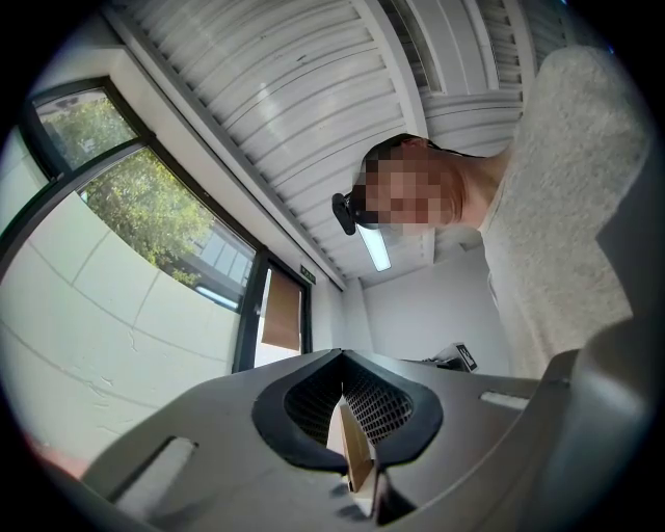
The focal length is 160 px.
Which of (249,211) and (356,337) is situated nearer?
(249,211)

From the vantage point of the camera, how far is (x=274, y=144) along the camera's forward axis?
112.2 centimetres

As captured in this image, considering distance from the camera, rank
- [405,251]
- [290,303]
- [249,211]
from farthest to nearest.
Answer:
[405,251], [290,303], [249,211]

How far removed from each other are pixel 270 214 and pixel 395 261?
184.9cm

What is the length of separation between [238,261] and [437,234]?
249.4 centimetres

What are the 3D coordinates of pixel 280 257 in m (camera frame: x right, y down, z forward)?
(-0.658, -0.113, 1.838)

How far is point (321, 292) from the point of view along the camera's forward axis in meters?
2.132

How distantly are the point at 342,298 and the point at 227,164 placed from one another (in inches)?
90.10

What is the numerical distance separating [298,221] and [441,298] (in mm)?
2200

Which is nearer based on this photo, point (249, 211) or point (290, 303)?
point (249, 211)

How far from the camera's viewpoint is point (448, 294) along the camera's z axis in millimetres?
1966

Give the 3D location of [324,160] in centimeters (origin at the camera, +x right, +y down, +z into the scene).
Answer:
(-8.9, -98.5, 129.0)

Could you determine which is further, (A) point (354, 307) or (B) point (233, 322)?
(A) point (354, 307)

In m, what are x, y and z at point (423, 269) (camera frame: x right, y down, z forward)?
(1.462, 0.052, 2.368)

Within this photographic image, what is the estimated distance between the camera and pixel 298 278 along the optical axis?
6.795 feet

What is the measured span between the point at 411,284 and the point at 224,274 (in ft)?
8.052

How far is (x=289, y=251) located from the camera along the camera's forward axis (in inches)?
70.51

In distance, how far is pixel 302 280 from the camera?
2.148 metres

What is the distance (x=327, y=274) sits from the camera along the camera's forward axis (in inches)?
90.24

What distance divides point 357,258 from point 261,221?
4.763 ft

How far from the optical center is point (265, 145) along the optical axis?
3.653 feet

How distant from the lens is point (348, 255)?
7.478ft

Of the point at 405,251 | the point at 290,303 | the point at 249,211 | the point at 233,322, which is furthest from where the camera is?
the point at 405,251
